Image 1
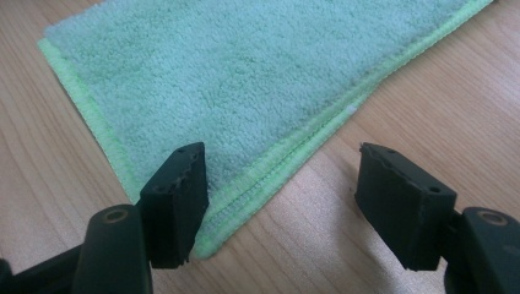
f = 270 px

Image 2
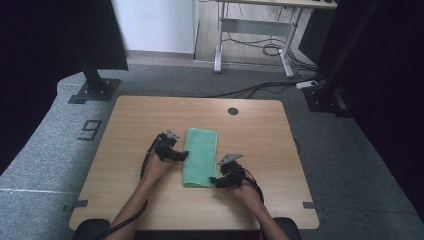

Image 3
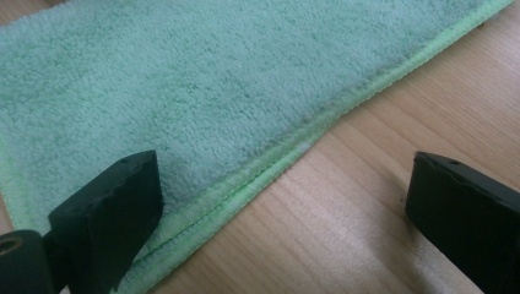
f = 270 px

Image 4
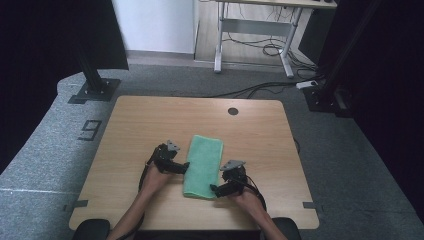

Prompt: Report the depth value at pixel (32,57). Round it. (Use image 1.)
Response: The camera is 5 inches from pixel (32,57).

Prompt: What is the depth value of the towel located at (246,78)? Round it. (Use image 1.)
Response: Maybe 5 inches.

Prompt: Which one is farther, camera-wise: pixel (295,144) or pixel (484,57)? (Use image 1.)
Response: It's pixel (484,57).

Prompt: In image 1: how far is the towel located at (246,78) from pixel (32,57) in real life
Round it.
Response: ~5 inches

